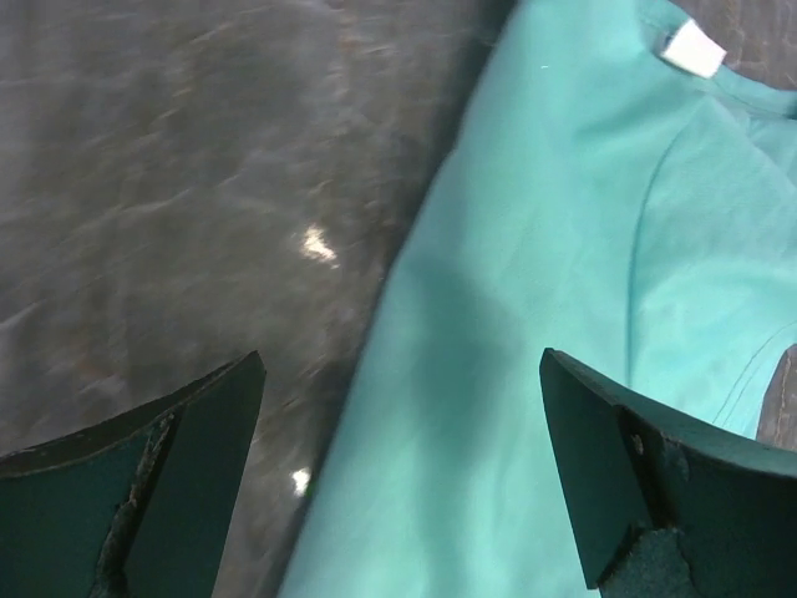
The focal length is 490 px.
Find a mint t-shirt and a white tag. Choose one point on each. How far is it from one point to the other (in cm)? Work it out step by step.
Mint t-shirt: pixel (607, 221), depth ≈ 19.5 cm
White tag: pixel (690, 50), depth ≈ 20.7 cm
Offset in the image plane ≈ 8.6 cm
Depth offset = 20.7 − 19.5 = 1.2 cm
Straight-line distance = √(offset in the image plane² + depth offset²) = √(8.6² + 1.2²) = 8.7 cm
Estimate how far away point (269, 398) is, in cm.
16.1
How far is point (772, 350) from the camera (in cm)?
23.6
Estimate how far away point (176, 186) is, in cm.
14.8
